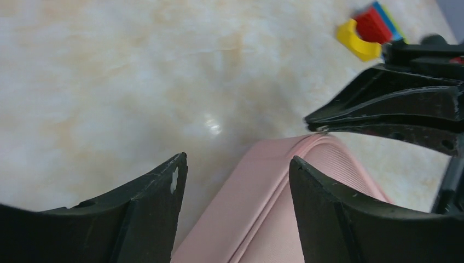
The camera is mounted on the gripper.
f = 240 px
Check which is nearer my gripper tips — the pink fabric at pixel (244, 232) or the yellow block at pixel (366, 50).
The pink fabric.

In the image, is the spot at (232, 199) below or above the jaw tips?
Below.

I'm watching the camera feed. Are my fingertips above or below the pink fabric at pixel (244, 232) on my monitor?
Above.

